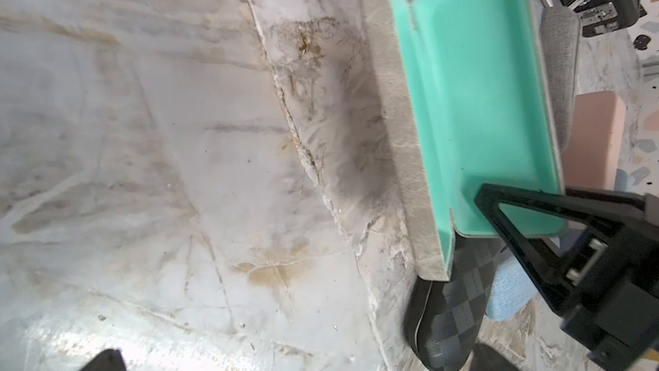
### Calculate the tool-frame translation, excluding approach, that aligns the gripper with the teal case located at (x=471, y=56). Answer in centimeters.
right: 11.0 and up: 4.8

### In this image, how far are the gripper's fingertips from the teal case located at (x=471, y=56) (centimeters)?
20.0

